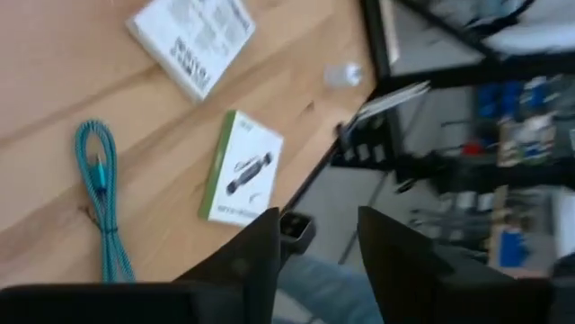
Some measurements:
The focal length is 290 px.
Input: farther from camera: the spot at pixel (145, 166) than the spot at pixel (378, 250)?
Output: Yep.
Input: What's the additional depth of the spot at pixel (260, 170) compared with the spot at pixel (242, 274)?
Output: 11.1in.
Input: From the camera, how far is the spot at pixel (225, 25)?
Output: 11.4in.
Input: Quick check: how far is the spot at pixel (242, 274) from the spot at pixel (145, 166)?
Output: 8.7in.
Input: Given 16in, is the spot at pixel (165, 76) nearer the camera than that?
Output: Yep.
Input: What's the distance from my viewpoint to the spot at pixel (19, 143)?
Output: 7.2in.
